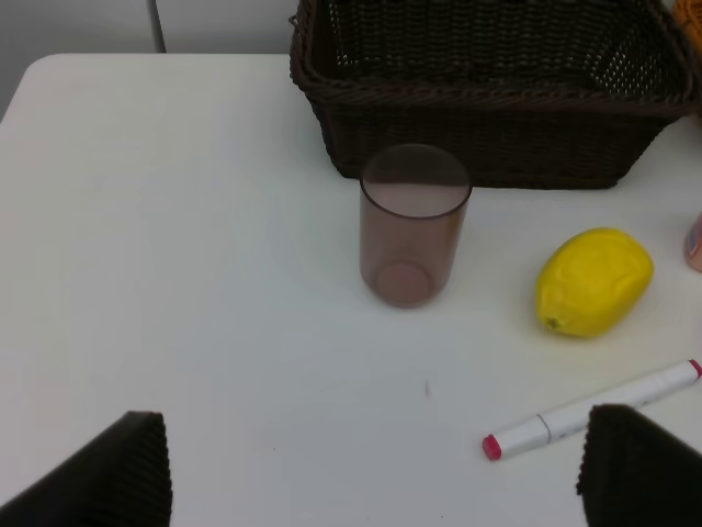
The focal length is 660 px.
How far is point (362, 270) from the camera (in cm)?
45.7
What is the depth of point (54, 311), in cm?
44.7
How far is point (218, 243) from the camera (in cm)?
49.1
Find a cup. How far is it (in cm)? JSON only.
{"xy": [415, 224], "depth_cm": 38.0}
